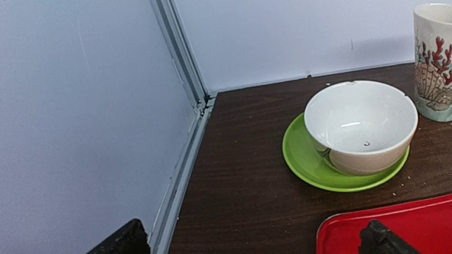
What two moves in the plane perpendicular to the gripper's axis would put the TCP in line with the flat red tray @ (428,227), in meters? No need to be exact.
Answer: 0.16 m right, 0.09 m down.
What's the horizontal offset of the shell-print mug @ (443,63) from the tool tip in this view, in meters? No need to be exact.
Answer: 0.22 m right.
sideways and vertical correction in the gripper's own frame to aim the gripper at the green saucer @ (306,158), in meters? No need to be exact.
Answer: 0.06 m right, 0.09 m down.
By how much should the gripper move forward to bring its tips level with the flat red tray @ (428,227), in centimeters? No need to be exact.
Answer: About 6 cm.
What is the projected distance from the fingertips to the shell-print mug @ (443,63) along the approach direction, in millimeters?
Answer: About 171 mm.
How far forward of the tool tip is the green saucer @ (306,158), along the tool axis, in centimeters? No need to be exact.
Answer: About 17 cm.
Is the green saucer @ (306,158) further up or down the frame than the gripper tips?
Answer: Up.
